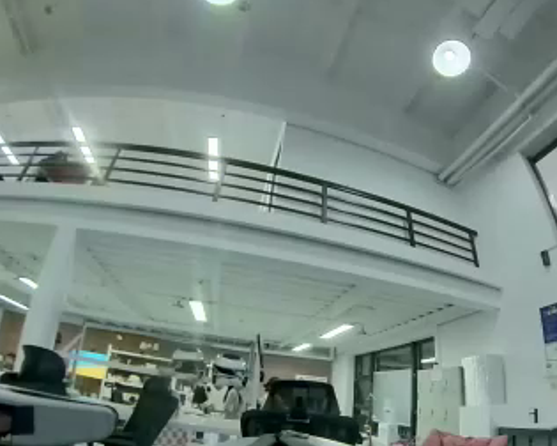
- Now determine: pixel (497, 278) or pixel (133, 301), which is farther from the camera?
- Pixel (133, 301).
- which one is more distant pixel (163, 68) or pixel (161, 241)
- Pixel (163, 68).
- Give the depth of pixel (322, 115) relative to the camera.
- Around 13.9 ft.
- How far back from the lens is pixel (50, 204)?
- Around 8.3 ft.
